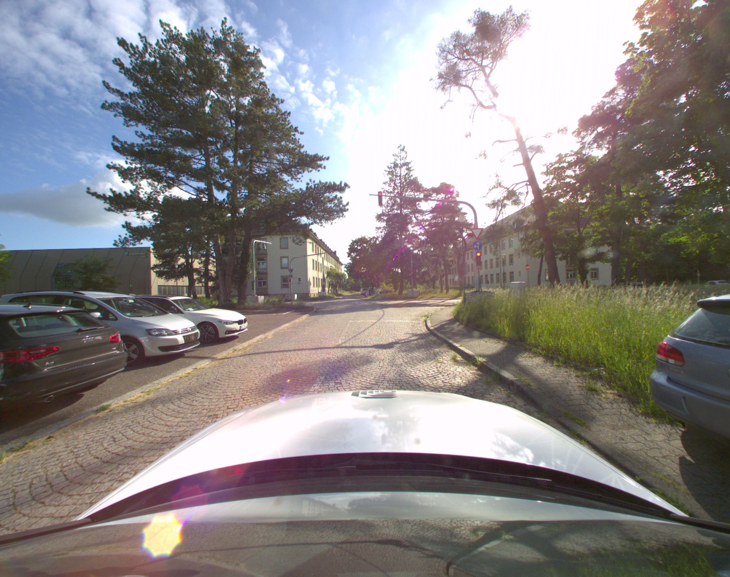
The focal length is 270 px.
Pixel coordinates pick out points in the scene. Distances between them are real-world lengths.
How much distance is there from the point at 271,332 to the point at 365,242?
49.9m

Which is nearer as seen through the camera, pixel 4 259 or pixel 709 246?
pixel 709 246

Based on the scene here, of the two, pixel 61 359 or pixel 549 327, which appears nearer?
pixel 61 359

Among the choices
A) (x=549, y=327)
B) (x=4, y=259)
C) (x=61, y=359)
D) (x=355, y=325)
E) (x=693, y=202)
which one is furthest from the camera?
(x=4, y=259)

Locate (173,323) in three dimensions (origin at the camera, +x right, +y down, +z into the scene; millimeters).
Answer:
(-4813, 894, 6681)

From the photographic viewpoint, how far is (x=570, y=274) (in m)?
50.0

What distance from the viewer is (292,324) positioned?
13.4 m

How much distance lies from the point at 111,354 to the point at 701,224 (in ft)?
80.7

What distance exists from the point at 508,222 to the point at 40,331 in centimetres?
2385

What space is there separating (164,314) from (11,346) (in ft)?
13.1

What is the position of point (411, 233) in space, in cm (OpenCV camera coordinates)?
(576, -734, 3820)

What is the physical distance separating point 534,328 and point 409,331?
170 inches

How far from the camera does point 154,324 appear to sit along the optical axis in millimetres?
6169

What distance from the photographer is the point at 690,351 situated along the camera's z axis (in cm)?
234

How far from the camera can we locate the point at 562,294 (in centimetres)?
738

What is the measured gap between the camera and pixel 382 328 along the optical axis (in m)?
10.7

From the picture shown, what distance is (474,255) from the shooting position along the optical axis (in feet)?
243

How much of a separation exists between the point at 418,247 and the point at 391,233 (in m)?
9.79

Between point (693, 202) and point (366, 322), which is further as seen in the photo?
point (693, 202)

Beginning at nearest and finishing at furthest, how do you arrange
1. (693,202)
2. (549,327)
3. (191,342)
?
(549,327)
(191,342)
(693,202)

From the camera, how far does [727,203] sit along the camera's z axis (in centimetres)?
1629

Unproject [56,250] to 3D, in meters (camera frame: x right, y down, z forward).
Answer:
(-56.51, -6.39, 49.20)

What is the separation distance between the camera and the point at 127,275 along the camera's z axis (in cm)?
4934
